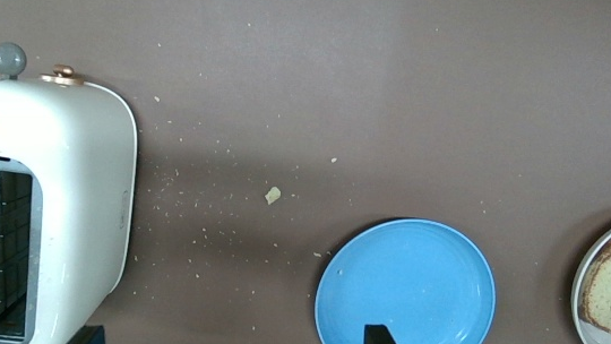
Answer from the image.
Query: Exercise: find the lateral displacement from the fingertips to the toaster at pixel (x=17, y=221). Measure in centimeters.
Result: Seen from the wrist camera, the toaster at pixel (x=17, y=221) is offset from the fingertips by 18.4cm to the left.
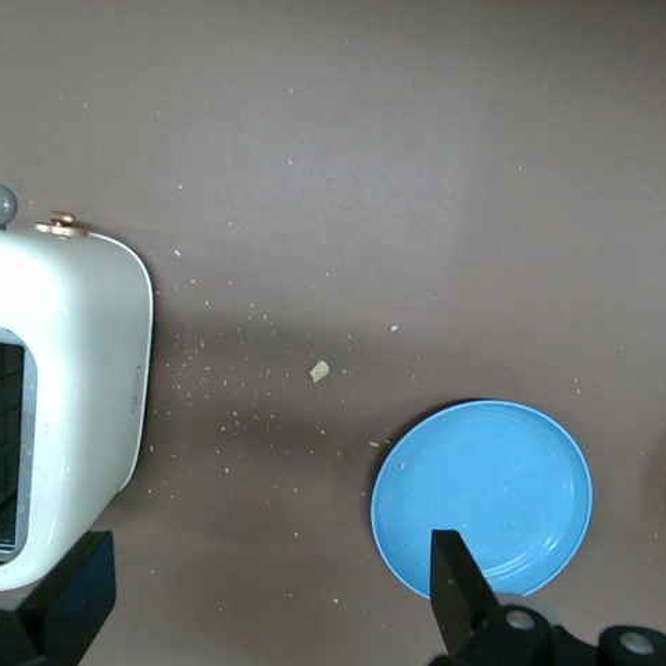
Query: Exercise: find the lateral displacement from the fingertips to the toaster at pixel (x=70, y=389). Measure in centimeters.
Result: Seen from the wrist camera, the toaster at pixel (x=70, y=389) is offset from the fingertips by 12.9cm to the left.
